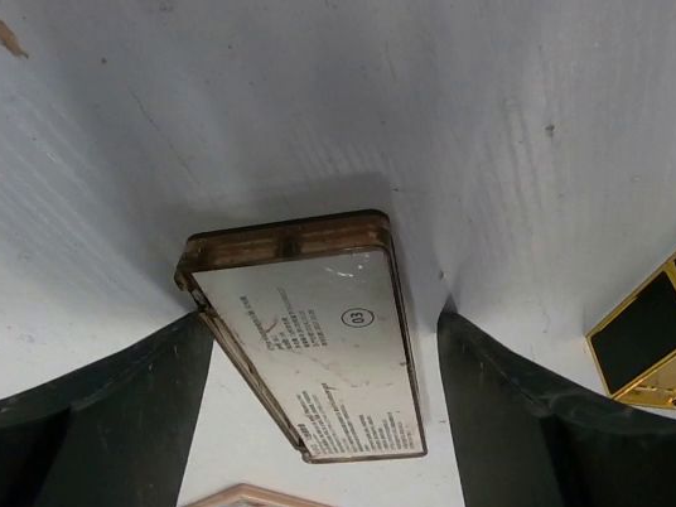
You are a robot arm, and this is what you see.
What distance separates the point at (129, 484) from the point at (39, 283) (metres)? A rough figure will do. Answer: 0.07 m
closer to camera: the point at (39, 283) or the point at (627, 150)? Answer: the point at (627, 150)
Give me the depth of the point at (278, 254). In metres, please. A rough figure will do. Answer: 0.11 m
